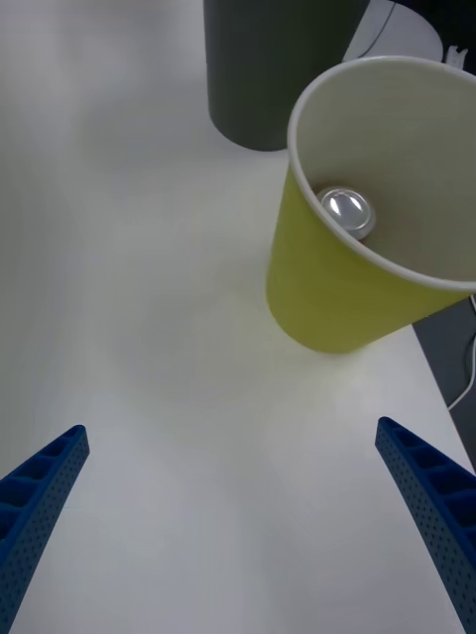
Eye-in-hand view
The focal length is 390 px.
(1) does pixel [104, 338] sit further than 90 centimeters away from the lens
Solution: No
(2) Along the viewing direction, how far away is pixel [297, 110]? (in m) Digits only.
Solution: 0.278
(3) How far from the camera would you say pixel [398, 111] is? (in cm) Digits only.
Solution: 34.2
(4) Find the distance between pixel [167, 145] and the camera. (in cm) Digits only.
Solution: 55.3
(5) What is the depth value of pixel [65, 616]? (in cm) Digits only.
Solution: 33.6
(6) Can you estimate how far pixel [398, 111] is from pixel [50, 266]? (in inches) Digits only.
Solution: 15.7
